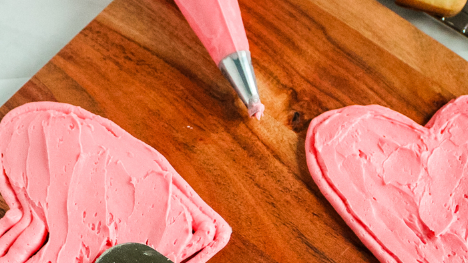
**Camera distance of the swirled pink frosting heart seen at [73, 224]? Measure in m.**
0.277

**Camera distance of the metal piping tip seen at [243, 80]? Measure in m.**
0.296

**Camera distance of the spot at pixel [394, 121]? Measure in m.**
0.303

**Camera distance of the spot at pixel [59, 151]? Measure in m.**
0.284

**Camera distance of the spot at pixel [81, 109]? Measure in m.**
0.294

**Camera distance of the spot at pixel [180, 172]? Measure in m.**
0.296

